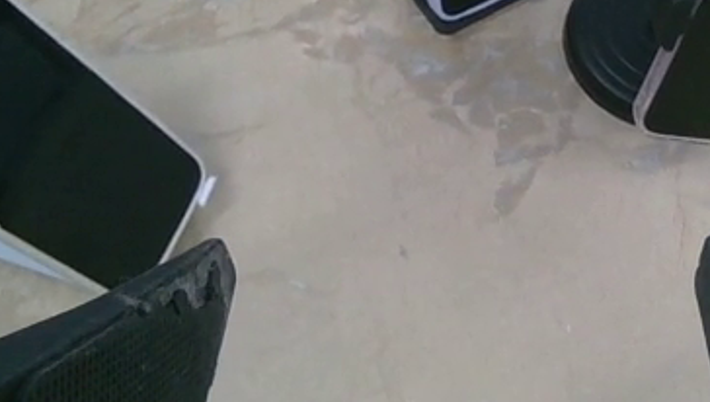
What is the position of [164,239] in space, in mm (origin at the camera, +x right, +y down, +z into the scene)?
(-84, 16, 412)

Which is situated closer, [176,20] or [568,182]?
[568,182]

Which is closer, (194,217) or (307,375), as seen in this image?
(307,375)

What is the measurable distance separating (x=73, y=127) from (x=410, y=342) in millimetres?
177

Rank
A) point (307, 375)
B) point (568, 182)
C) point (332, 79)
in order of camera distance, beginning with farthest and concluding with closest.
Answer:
point (332, 79) → point (568, 182) → point (307, 375)

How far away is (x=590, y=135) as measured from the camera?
1.473 feet

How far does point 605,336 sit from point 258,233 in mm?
180

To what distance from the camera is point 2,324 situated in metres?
0.429

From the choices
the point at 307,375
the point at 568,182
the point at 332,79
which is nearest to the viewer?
the point at 307,375

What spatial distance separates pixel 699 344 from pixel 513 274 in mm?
99

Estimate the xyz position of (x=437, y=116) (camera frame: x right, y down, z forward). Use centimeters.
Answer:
(4.6, -4.6, 45.8)

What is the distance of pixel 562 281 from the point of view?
0.420 meters

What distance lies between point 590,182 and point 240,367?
0.197 meters

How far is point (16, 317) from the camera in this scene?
43.0 cm

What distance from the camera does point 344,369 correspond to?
0.411m

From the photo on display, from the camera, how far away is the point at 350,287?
42.6cm

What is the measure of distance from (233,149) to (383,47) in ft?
0.326

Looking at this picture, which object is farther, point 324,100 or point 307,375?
point 324,100

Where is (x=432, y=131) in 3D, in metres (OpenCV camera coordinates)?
(0.042, -0.037, 0.455)

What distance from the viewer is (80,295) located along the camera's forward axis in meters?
0.431

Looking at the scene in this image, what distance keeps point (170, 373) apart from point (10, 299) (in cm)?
32.6

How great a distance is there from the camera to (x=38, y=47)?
0.342m

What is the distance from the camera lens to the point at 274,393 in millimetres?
409
